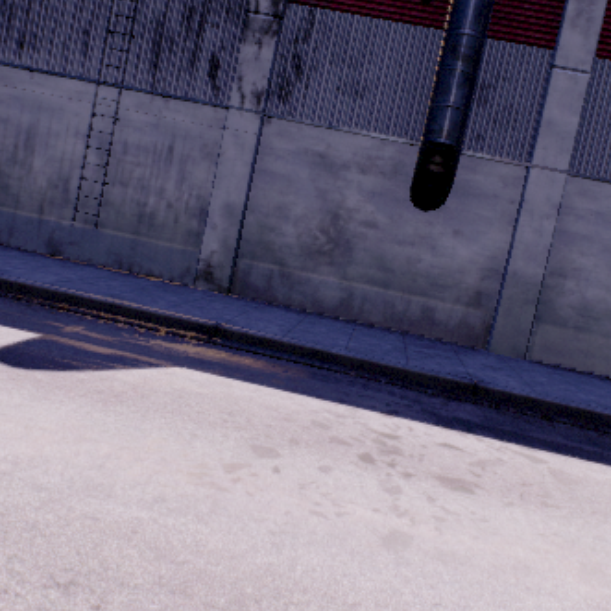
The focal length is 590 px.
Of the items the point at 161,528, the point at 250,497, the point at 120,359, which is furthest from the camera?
the point at 120,359

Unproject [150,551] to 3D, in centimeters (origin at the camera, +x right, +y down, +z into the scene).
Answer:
(-109, 174, 439)

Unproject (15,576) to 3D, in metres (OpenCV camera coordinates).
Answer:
(-1.78, 1.67, 3.87)

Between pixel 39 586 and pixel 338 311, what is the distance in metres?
12.4

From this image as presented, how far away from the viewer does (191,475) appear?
18.7ft

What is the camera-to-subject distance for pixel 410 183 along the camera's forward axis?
15243 mm

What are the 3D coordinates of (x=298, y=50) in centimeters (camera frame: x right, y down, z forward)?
(-17, -678, 1529)

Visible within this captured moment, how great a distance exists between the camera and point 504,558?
524cm

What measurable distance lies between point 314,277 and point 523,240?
217 inches

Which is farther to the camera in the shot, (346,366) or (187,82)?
(187,82)

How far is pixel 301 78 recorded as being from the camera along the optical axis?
15353 millimetres

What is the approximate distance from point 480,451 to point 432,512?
7.89ft

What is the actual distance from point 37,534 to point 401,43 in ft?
46.6

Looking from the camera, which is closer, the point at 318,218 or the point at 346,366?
the point at 346,366

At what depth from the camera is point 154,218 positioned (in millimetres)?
16315

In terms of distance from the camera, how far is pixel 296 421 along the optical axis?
7.75 m

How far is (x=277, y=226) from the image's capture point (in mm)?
15857

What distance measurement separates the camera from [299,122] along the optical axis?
15357 millimetres

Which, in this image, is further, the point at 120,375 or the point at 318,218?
the point at 318,218

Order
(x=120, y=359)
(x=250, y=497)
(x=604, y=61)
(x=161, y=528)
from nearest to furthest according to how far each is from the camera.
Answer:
(x=161, y=528), (x=250, y=497), (x=120, y=359), (x=604, y=61)

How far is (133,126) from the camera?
1613 cm

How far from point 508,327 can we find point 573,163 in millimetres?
4527

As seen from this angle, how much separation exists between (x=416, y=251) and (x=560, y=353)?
4578 millimetres
